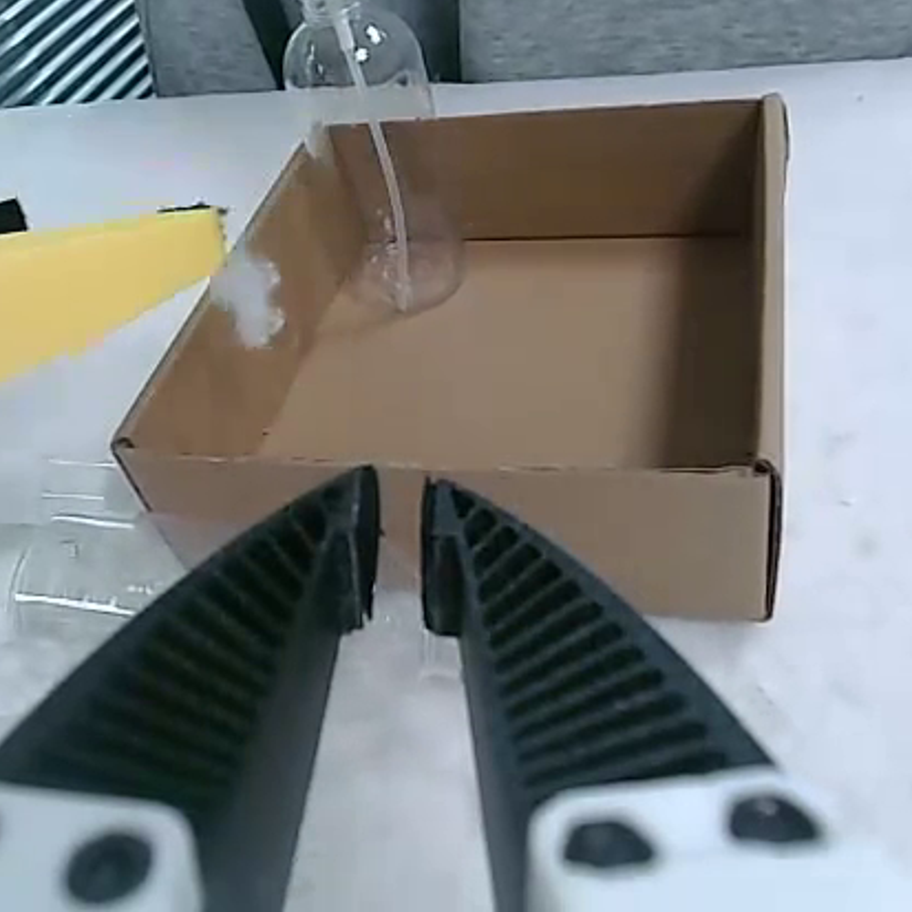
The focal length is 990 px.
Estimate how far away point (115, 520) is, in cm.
29.7
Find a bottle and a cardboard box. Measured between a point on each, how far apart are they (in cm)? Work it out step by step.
Bottle: at (356, 71), depth ≈ 32.0 cm
Cardboard box: at (590, 383), depth ≈ 33.2 cm
Gap in the image plane ≈ 12.6 cm
Depth gap = 33.2 - 32.0 = 1.2 cm
Total distance = sqrt(gap in the image plane^2 + depth gap^2) = sqrt(12.6^2 + 1.2^2) = 12.7 cm
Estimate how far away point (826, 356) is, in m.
0.324
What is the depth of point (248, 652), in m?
0.103
